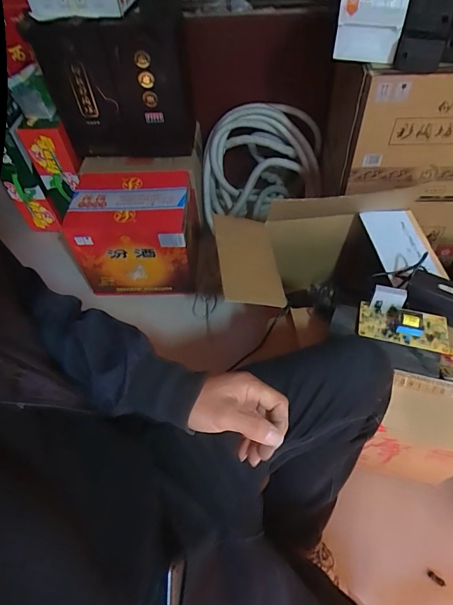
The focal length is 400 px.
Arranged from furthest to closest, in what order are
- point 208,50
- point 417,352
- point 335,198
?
point 208,50
point 335,198
point 417,352

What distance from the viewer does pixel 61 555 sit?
249mm

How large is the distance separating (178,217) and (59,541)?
0.872 meters

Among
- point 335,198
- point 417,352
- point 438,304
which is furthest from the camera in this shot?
point 335,198

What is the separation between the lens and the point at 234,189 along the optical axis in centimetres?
128.8

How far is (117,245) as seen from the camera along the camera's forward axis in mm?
1059

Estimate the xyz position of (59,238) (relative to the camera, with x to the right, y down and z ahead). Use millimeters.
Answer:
(-583, -225, 1383)

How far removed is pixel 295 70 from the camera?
0.980 metres

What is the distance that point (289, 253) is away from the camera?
116.1cm

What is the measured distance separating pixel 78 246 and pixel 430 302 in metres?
0.865

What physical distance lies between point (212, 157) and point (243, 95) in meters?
0.207

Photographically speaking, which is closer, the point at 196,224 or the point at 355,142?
the point at 355,142

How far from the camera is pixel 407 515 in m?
0.867

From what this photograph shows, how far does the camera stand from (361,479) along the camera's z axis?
0.925 m

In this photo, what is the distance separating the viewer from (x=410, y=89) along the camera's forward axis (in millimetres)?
781

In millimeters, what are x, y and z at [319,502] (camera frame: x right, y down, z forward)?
(162, 349, 694)

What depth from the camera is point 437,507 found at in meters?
0.854

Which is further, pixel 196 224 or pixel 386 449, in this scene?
pixel 196 224

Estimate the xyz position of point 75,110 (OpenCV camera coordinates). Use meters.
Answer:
(-0.407, -0.519, 1.064)

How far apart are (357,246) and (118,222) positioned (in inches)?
25.20

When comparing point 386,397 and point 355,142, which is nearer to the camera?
point 386,397

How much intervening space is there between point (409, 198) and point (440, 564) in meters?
0.809

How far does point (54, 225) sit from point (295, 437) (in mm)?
1149
